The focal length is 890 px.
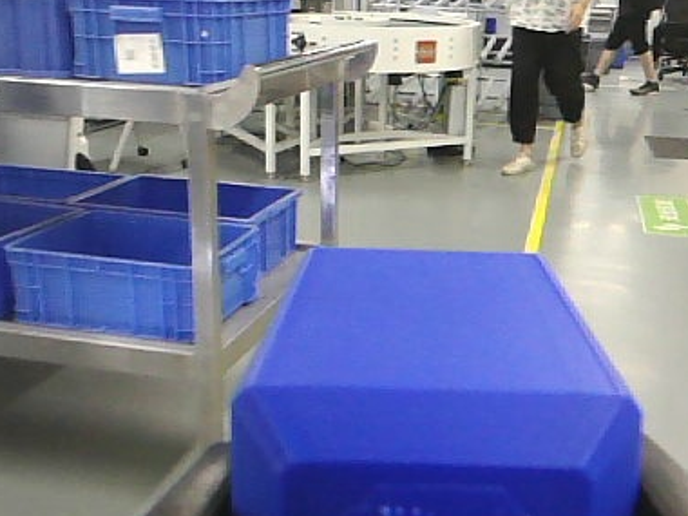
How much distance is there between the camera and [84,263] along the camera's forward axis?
5.841 feet

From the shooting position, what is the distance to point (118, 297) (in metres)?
1.782

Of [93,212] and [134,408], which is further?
[134,408]

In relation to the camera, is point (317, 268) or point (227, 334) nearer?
point (317, 268)

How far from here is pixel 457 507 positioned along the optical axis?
9.0 centimetres

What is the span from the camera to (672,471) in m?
0.107

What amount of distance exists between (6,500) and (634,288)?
223.5 cm

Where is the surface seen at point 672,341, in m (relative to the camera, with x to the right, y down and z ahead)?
(1.040, 0.264, 2.764)

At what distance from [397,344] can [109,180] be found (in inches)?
91.57

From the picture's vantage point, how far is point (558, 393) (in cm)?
9.7

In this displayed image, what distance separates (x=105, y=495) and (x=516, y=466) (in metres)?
1.975

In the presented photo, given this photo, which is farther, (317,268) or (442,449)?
(317,268)

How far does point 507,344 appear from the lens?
4.37 inches

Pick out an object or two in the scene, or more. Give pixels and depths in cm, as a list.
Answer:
- blue block (431,401): 10.2 cm

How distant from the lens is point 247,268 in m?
1.943

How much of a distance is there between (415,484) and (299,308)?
4.0 cm

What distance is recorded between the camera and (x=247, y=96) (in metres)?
1.540

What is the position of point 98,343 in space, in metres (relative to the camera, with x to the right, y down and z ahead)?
(-0.458, 0.161, 1.741)
